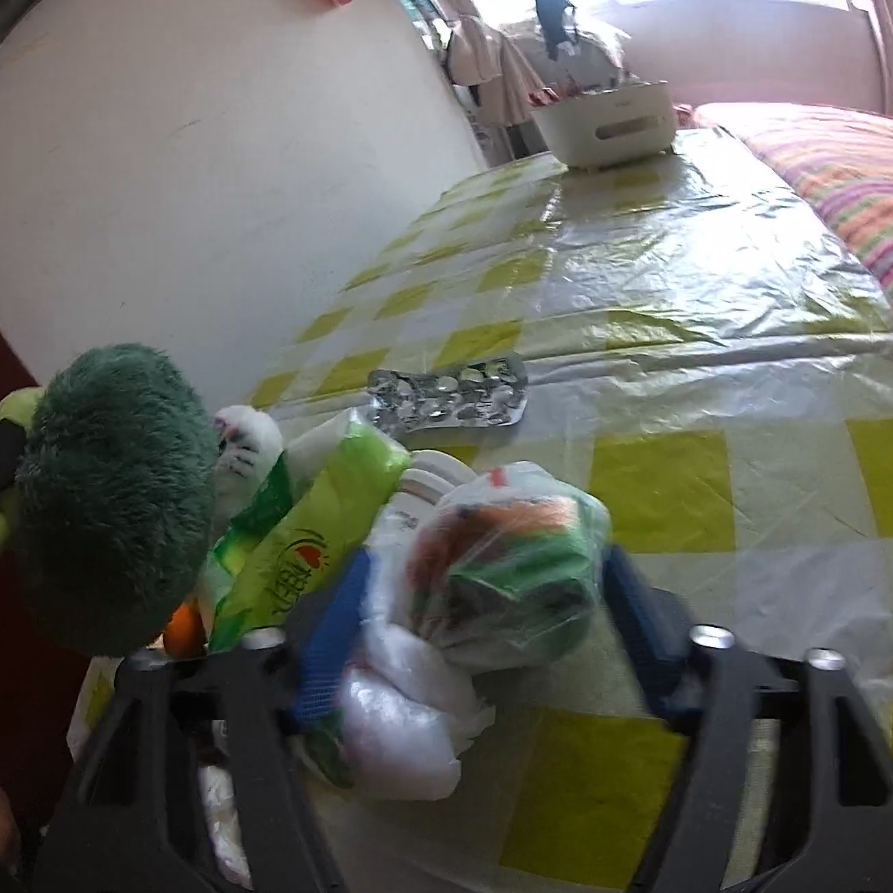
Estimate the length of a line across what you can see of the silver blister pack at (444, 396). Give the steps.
Real size ≈ 3.4 cm
Edges: (441, 368), (448, 428)
Size in the image = √((448 − 441)² + (428 − 368)²) = 60 px
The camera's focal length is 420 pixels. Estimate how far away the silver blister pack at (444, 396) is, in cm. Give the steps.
Depth = focal length × real size / size in the image = 420 × 3.4 / 60 = 23.8 cm
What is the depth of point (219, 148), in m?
0.47
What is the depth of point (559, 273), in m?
0.30
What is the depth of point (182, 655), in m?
0.15
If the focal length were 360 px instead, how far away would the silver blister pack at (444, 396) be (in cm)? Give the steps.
Depth = focal length × real size / size in the image = 360 × 3.4 / 60 = 20.4 cm
